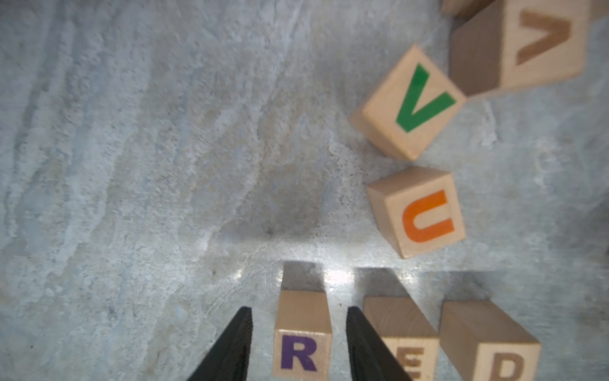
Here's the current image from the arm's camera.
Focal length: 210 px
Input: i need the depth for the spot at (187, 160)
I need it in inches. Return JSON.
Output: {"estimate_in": 4.7}
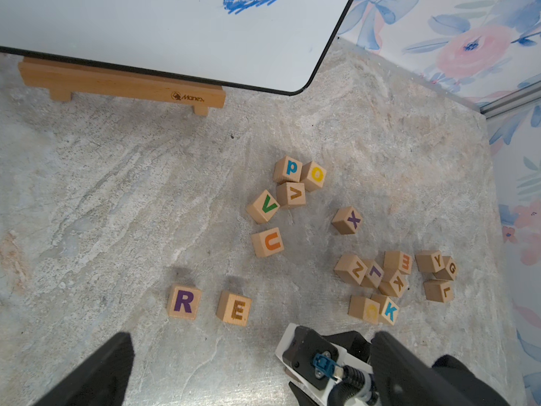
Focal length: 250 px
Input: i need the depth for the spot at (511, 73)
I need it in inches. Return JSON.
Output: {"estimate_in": 24.4}
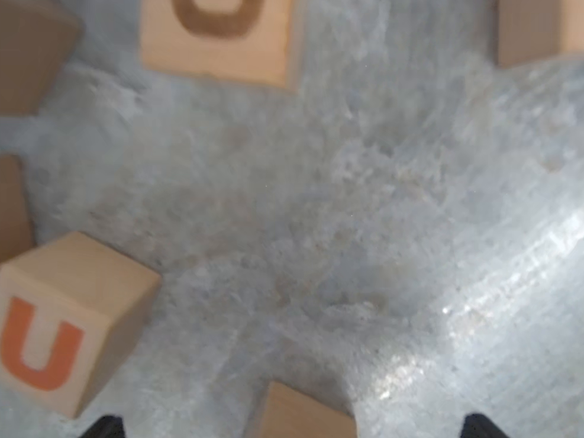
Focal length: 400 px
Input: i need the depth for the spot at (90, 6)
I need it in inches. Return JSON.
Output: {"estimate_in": 4.2}
